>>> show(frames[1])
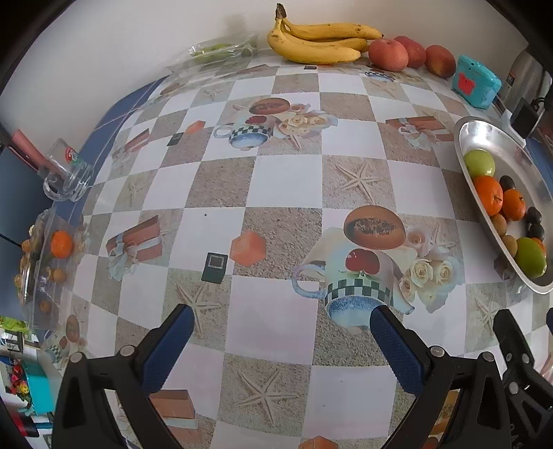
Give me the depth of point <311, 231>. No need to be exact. About 0.17 metres from the camera.
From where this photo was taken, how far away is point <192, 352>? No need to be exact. The depth is 0.15 metres.
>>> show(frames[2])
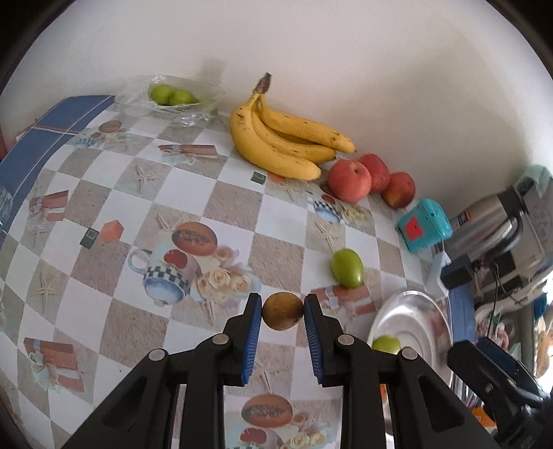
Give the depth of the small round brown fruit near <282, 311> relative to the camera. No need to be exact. Close to 0.12 metres.
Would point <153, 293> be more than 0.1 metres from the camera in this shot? Yes.
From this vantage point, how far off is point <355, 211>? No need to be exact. Roughly 0.35 metres from the viewpoint.
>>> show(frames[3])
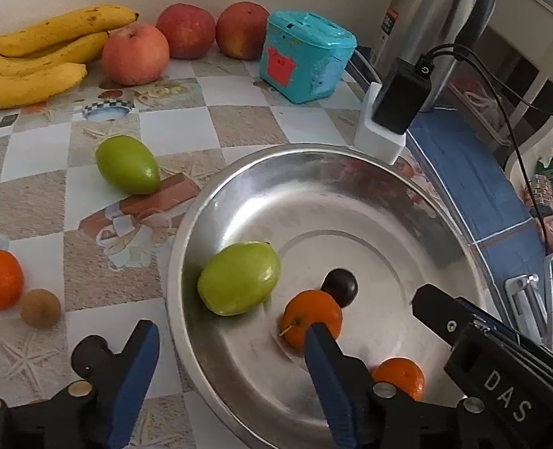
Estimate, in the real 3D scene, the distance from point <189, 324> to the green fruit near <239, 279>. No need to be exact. My estimate is 0.04 metres.
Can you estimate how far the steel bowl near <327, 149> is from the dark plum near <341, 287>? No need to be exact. Around 0.11 metres.
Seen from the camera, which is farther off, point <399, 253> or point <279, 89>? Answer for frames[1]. Point <279, 89>, I'd say.
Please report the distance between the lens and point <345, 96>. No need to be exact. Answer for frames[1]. Somewhere near 0.23 metres.
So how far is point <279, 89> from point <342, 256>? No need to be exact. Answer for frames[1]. approx 0.25 metres
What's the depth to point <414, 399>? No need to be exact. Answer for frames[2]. Maybe 0.05 metres.
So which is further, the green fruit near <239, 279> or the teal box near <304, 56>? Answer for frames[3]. The teal box is more distant.
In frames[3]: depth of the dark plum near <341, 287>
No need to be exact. 0.20 metres or so.
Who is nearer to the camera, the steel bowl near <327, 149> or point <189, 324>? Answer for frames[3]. Point <189, 324> is nearer.
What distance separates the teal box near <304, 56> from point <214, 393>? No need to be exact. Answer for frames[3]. approx 0.30 metres
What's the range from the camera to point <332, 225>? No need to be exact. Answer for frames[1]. It's 0.17 metres away.
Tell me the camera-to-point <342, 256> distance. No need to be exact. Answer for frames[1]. The depth is 0.16 metres.
